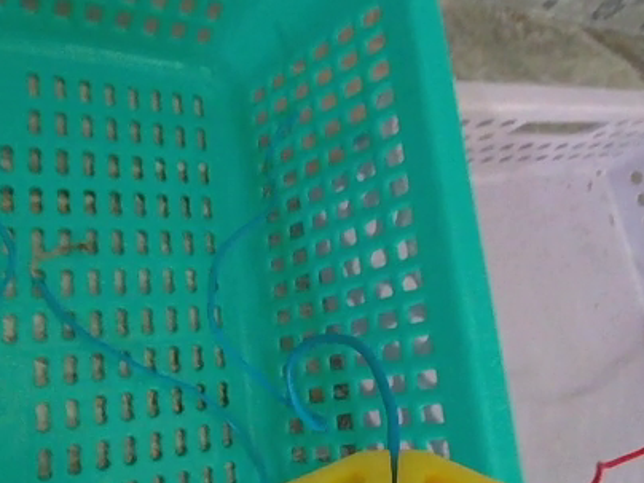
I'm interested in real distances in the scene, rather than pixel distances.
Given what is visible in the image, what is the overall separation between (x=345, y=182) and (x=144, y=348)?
96 mm

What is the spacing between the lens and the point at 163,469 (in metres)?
0.228

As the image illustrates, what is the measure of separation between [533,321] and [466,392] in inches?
6.87

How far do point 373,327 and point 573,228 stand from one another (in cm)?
21.7

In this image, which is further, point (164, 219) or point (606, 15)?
point (606, 15)

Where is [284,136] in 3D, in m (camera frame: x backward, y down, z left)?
(-0.254, -0.042, 0.014)

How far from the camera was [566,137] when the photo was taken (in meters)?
0.321

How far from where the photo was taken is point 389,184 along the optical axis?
208mm

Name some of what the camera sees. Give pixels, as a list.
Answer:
- blue cable [330, 338]

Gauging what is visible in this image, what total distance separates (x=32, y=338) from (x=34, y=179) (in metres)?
0.057

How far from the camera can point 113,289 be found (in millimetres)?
238

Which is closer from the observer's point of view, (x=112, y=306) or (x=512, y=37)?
(x=112, y=306)

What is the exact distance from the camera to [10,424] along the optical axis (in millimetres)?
211

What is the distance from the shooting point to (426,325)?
0.192 m

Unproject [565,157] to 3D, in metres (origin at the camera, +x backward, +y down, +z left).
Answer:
(-0.356, -0.050, -0.143)

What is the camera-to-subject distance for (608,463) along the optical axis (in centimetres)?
32.9

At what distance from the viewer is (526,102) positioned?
0.262m
